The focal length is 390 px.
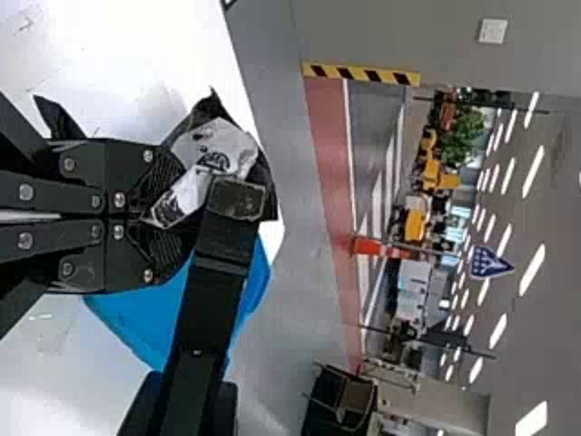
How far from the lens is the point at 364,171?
16.258 ft

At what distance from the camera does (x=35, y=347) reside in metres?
0.388

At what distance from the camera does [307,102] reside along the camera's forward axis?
2911mm

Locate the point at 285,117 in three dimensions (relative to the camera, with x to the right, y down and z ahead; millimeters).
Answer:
(-26, -671, 2620)

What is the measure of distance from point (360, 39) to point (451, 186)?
295.22 inches

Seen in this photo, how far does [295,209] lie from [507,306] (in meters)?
4.646

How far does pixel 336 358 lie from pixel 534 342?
264.3cm

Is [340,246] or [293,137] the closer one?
[293,137]

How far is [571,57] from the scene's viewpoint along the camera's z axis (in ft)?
6.404

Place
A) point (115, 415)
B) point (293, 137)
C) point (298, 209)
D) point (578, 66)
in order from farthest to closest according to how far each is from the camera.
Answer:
point (298, 209) → point (293, 137) → point (578, 66) → point (115, 415)

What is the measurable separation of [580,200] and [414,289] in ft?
14.659

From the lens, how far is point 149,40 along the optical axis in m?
0.445

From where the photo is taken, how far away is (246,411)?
290.8 cm

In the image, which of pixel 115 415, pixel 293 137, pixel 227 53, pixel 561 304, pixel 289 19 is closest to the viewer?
pixel 115 415

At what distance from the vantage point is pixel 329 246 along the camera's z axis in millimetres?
4136

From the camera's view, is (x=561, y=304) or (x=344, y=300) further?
(x=344, y=300)

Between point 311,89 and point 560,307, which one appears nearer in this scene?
point 311,89

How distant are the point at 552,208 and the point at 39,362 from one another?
6.109 metres

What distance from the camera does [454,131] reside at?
9.126 m

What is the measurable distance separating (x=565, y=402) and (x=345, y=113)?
3711mm

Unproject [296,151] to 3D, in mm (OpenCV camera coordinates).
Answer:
(52, -491, 2914)

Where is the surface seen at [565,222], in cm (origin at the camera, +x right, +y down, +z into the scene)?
(345.5, 5.7, 465.9)

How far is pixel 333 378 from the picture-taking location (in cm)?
443.3
